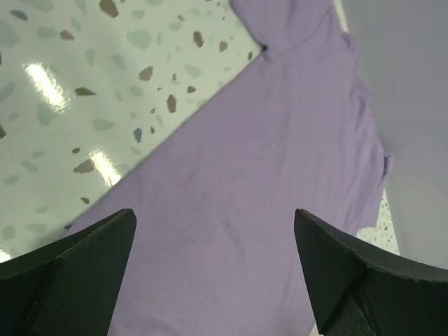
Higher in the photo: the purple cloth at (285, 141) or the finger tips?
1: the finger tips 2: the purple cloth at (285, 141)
2
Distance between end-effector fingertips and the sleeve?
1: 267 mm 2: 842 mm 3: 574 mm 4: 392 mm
4
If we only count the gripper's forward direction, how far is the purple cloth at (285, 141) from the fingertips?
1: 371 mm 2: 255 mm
2
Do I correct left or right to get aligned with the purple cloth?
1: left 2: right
2
